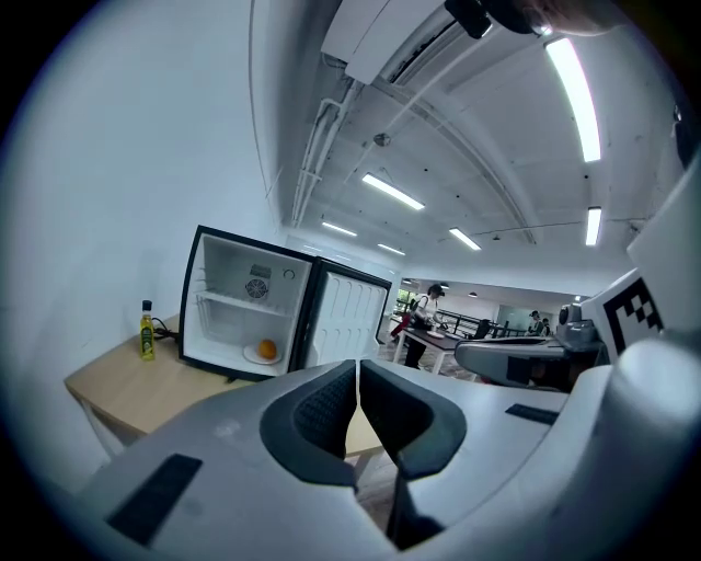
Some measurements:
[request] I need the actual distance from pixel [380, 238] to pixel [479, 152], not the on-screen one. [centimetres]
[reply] ~417.7 centimetres.
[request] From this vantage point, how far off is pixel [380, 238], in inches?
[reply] ~223.3 inches.
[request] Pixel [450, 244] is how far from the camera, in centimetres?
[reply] ~515.8 centimetres.
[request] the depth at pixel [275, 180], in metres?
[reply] ~2.049 metres.
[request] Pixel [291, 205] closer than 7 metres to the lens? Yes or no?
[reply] Yes.
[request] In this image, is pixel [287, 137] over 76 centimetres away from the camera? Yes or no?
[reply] Yes.
